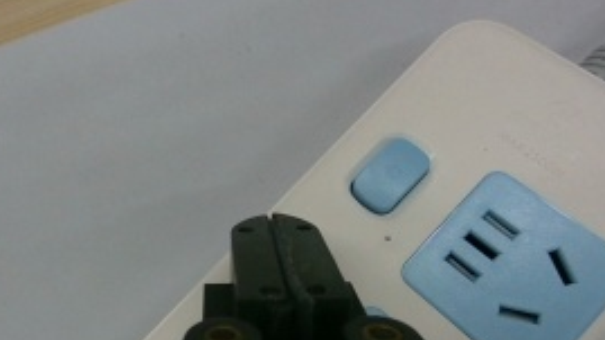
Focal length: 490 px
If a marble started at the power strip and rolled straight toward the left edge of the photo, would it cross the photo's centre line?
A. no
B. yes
B. yes
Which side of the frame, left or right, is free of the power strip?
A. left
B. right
A. left
